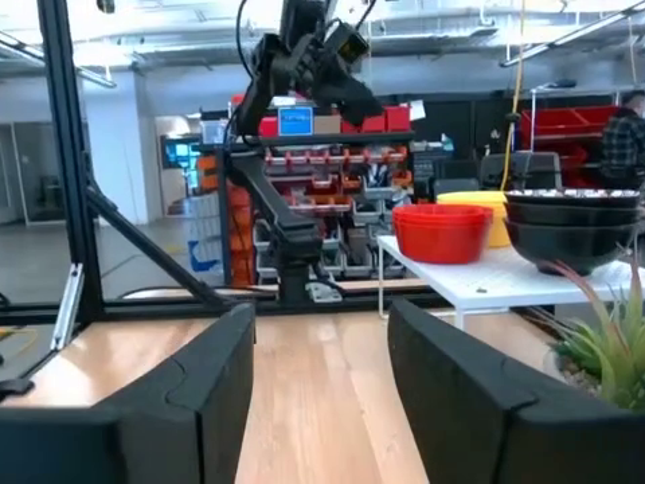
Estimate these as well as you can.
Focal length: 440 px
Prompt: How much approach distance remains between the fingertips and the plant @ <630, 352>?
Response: 0.106 m

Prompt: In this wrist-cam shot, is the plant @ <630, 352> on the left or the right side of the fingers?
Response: Right

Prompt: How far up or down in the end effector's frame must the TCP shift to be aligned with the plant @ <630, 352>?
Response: 0.083 m down

